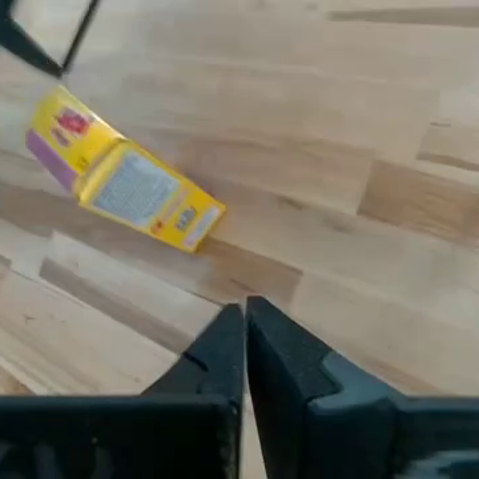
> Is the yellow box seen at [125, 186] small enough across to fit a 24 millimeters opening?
No.
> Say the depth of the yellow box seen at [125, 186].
Approx. 23.7 centimeters.
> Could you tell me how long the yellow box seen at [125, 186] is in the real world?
Approx. 13.5 centimeters.
